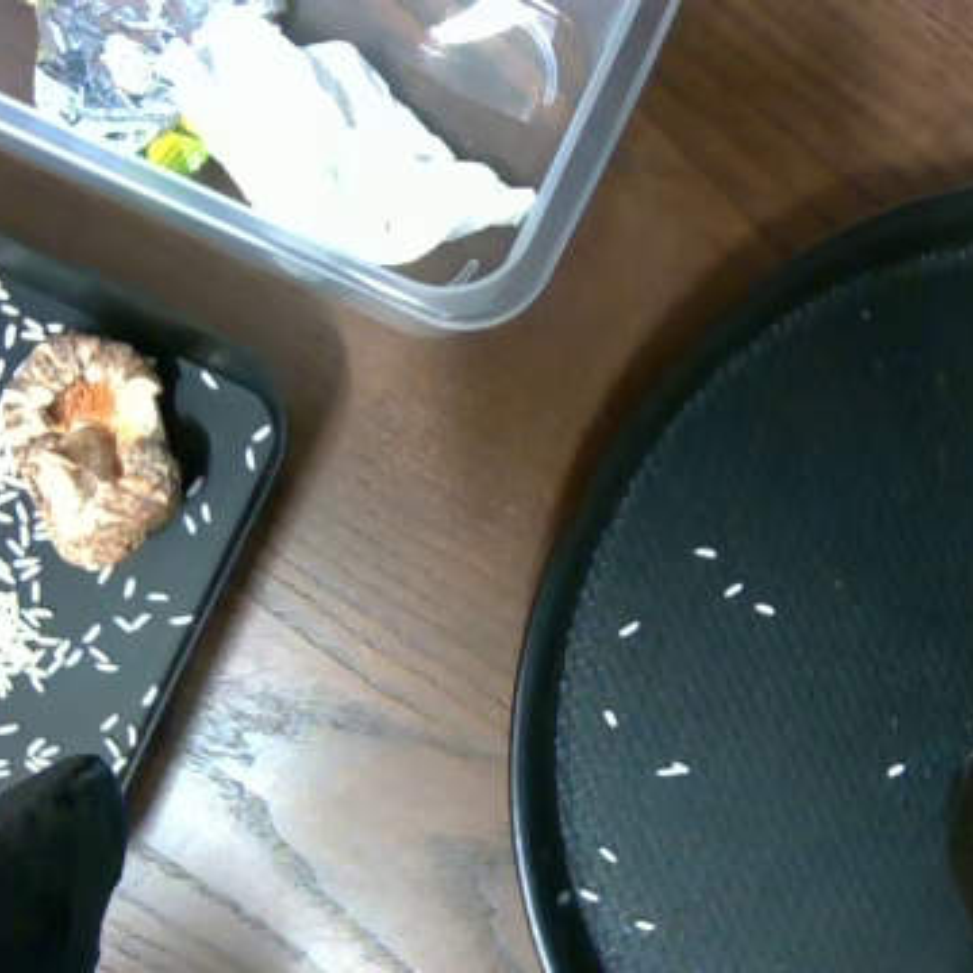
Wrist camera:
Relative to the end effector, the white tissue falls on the left.
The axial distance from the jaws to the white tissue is 188 mm.
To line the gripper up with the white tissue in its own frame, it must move 42 mm up.
